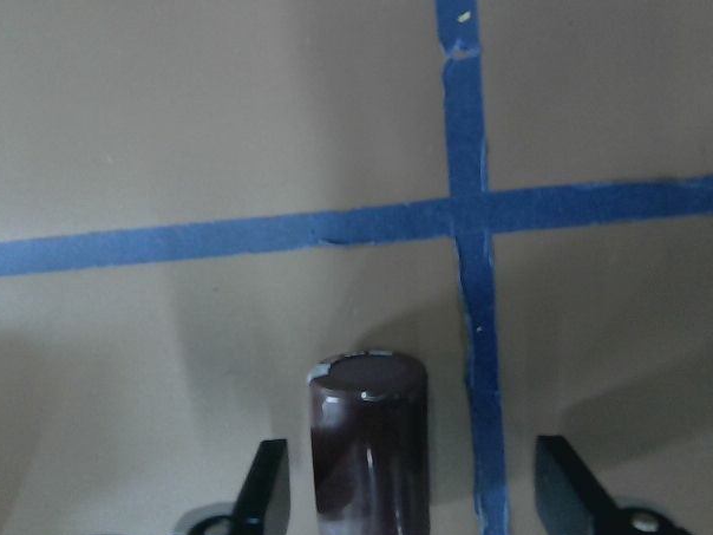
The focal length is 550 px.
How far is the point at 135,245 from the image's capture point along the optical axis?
15.3 cm

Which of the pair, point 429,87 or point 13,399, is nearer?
point 429,87

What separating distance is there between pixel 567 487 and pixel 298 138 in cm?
10.7

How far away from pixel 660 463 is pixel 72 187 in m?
0.179

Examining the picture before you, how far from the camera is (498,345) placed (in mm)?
147

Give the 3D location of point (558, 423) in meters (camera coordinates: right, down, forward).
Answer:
(0.056, 0.043, 0.150)

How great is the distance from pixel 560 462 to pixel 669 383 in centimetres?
3.9

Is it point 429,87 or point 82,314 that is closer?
point 429,87

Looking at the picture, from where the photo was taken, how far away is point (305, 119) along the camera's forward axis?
141 millimetres

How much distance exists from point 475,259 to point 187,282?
0.079m

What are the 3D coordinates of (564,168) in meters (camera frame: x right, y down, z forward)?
(0.053, -0.025, 0.137)

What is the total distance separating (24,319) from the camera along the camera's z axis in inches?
6.33

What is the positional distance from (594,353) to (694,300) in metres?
0.029

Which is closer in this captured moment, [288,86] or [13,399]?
[288,86]

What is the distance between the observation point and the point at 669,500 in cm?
15.1

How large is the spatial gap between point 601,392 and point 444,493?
0.053m

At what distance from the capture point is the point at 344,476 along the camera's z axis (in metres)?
0.130

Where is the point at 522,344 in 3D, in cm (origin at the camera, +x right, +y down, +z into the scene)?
(4.5, 2.1, 14.6)

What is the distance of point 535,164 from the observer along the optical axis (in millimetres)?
137

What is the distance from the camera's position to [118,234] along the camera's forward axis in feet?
0.501

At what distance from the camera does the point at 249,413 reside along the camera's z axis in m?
0.159
